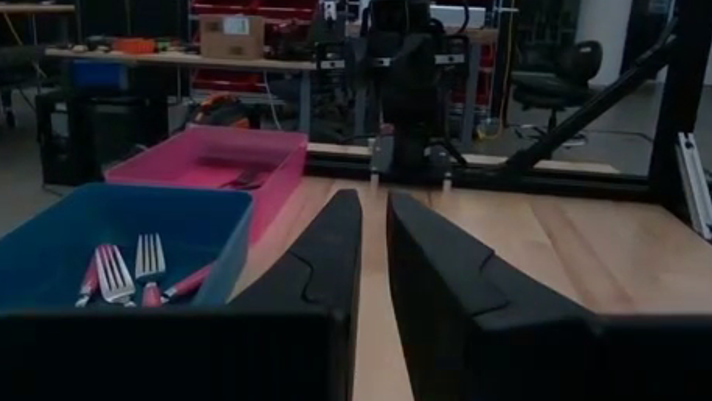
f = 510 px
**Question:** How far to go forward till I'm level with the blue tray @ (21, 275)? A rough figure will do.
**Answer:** Still 26 cm.

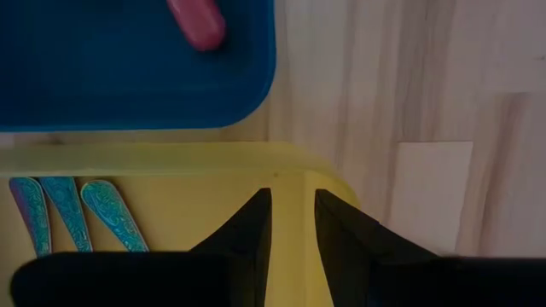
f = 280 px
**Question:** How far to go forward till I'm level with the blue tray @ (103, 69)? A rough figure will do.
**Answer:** Still 4 cm.

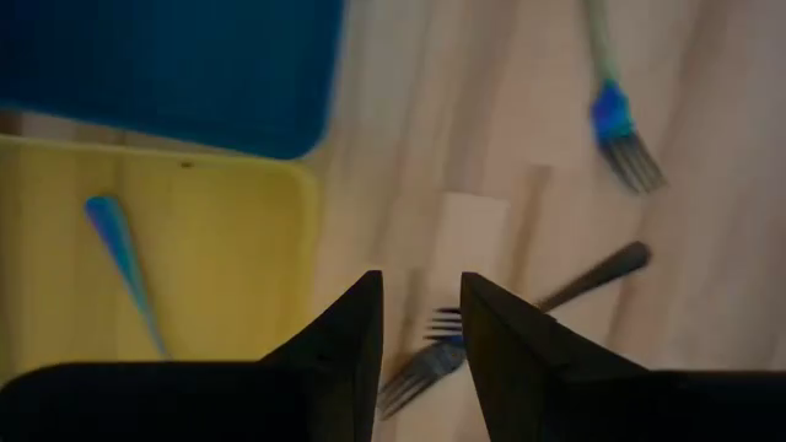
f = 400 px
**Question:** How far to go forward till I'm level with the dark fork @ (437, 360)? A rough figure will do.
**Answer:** Still 12 cm.

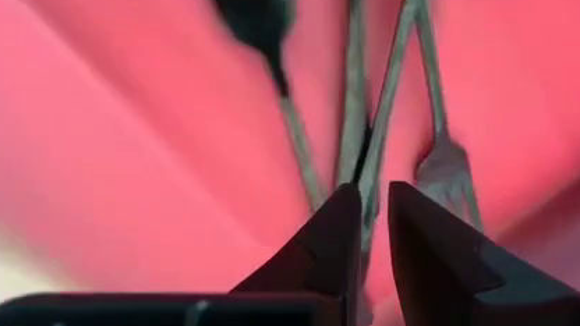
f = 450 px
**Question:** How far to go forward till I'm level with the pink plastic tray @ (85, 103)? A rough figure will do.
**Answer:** Still 4 cm.

